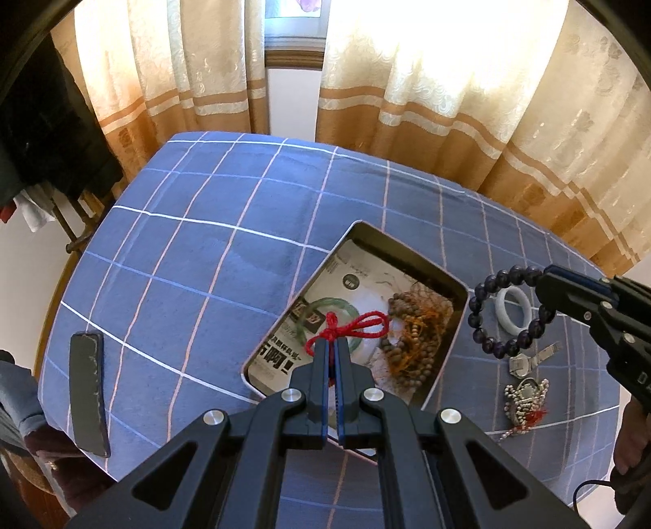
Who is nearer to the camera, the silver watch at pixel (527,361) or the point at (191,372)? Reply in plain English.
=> Closer: the point at (191,372)
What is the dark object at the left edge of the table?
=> A black smartphone
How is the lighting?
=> Bright daylight comes through the curtains at the top, and the table is clearly lit.
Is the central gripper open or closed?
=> Nearly closed
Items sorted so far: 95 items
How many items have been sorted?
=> So far, 95 items have been sorted.
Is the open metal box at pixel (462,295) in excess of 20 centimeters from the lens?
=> Yep
